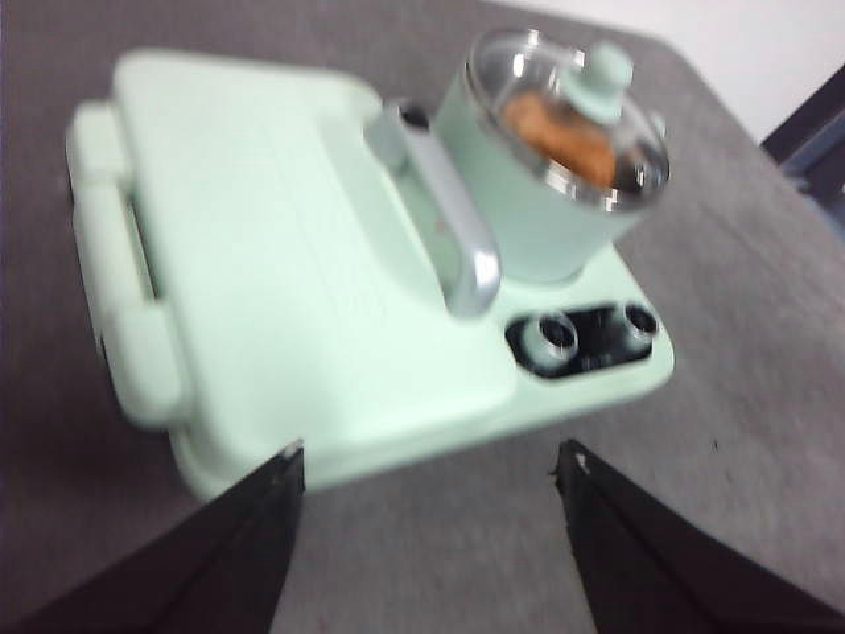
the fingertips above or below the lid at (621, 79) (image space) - below
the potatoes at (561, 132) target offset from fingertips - right by 82 mm, up by 47 mm, forward by 299 mm
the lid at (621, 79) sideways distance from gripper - right by 113 mm
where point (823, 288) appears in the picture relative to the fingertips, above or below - above
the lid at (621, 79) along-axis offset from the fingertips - 289 mm
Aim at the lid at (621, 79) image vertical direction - up
